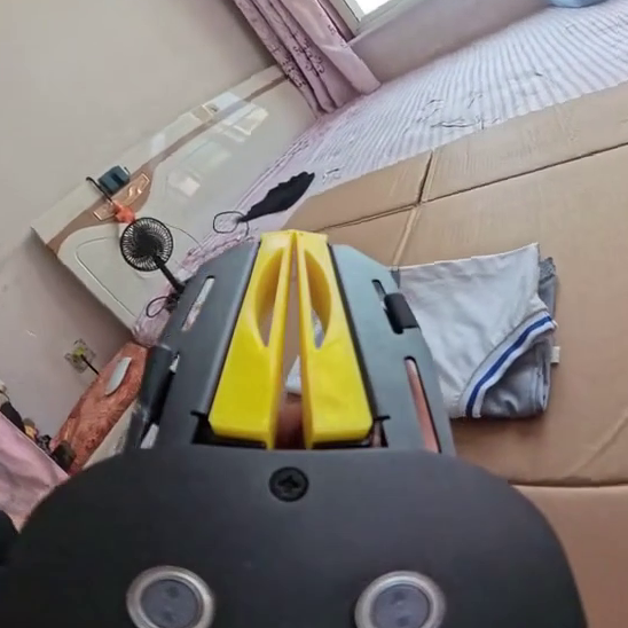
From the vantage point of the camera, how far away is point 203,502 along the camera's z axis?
0.049 m

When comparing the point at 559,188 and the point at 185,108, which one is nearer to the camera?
the point at 559,188

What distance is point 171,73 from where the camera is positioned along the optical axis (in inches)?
63.02

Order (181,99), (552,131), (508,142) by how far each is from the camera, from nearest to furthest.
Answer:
1. (552,131)
2. (508,142)
3. (181,99)

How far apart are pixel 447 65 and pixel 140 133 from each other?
195.9 centimetres

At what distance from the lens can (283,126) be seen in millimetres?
2180

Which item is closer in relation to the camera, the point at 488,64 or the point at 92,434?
the point at 92,434

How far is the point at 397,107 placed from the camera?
59.07 inches

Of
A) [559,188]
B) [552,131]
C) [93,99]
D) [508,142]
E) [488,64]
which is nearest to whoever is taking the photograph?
[559,188]

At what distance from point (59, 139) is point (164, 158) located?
24.45 inches

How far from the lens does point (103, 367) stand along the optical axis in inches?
55.60

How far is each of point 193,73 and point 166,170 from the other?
89.9cm

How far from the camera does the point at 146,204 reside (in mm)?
1423

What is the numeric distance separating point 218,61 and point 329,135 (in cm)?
111.4

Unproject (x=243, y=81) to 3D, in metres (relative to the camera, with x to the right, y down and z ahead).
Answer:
(-0.533, -1.765, 2.003)

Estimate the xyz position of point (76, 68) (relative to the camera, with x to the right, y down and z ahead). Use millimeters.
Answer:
(-1412, -1361, 1172)

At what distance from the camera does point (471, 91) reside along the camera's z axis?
1.041 meters

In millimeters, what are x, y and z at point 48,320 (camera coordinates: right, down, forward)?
(-1262, 102, 1240)

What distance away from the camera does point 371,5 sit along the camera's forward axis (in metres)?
1.898

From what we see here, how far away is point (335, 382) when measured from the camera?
7.4cm

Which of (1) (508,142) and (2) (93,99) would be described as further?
(2) (93,99)

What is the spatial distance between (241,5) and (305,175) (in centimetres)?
199.0

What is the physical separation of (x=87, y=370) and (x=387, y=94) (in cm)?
248.1
